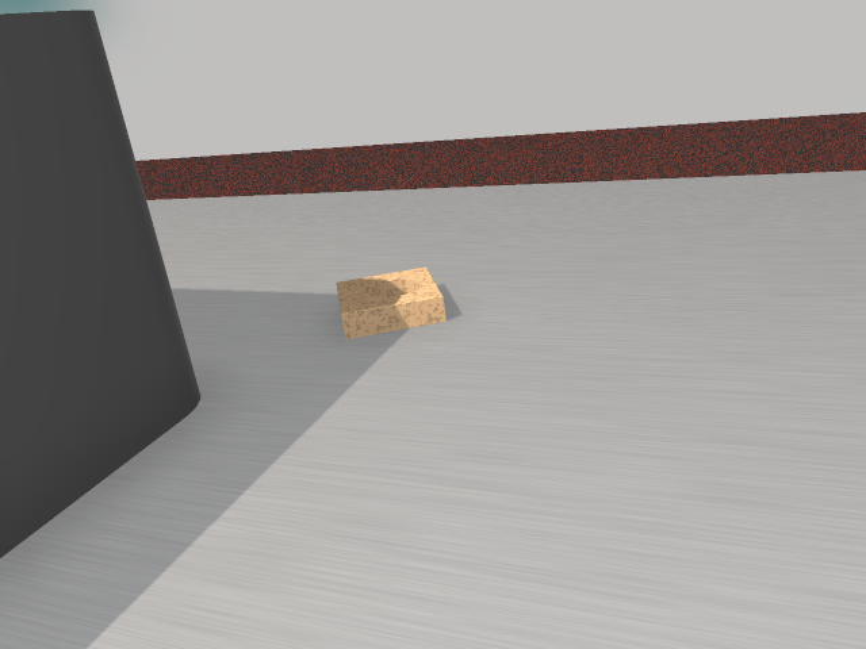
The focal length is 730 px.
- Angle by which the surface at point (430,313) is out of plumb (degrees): 0
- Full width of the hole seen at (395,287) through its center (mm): 32
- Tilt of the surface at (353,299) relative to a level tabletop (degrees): 0
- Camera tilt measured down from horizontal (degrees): 23
